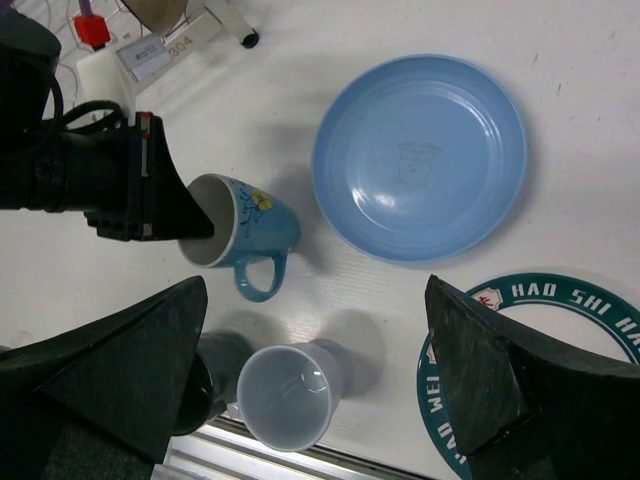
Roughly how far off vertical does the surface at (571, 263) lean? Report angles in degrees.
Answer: Roughly 90 deg
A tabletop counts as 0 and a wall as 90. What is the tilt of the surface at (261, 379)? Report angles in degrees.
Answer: Roughly 67 deg
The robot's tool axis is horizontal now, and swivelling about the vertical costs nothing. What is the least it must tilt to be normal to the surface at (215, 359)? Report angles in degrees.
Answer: Roughly 3 deg
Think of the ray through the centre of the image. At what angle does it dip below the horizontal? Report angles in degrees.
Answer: Roughly 69 deg
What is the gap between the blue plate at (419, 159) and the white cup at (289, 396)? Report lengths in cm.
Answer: Roughly 9.2cm
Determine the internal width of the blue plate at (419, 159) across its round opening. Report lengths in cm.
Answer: Roughly 19.0cm
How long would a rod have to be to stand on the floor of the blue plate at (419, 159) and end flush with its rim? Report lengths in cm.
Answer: Roughly 1.9cm
